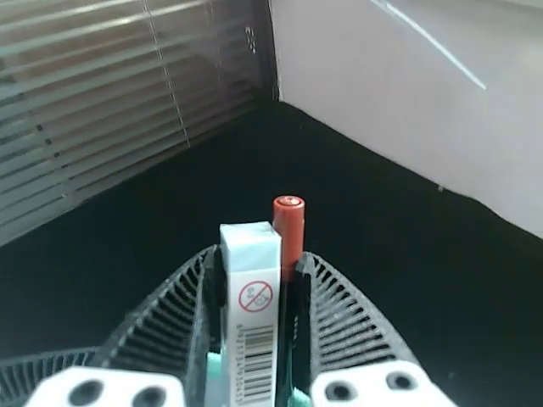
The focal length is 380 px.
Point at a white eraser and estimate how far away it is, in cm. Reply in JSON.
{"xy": [249, 245], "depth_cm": 11.2}
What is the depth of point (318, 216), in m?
0.524
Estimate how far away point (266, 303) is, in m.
0.117
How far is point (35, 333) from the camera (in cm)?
43.1
